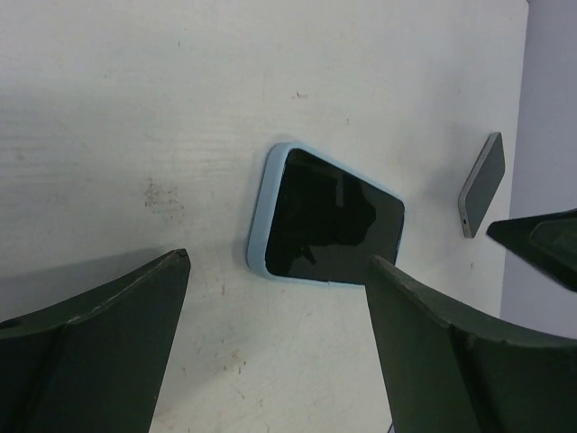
What lateral offset do the fingertips have to make up to be aligned with the cased phone at pixel [329, 217]? [inches] Tell me briefly.
Around 1.2 inches to the right.

Along the gripper's pointing direction, how far is the fingertip plane from the cased phone at pixel [329, 217]? [inches] Tell me briefly.
2.3 inches more.

